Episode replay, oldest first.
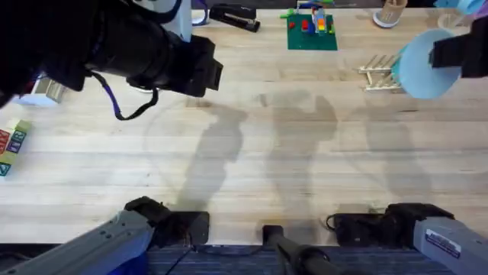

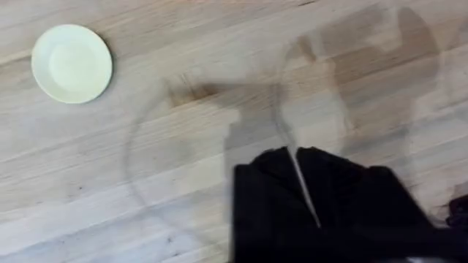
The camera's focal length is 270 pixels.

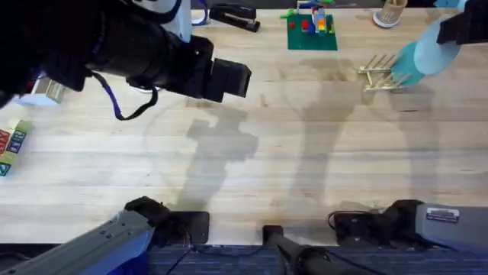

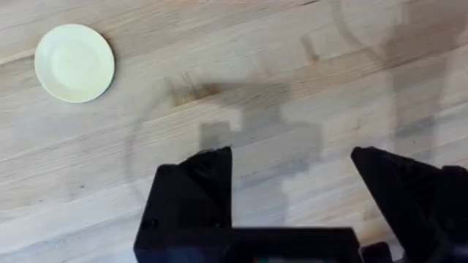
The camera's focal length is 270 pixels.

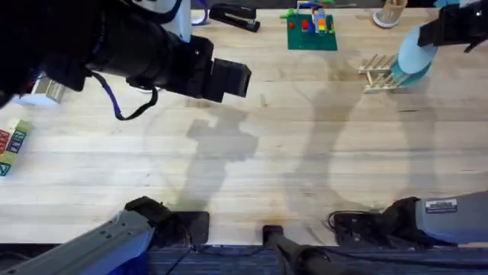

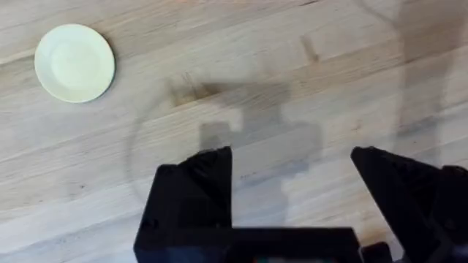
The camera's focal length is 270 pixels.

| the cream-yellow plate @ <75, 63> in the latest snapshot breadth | 4.7 inches. |
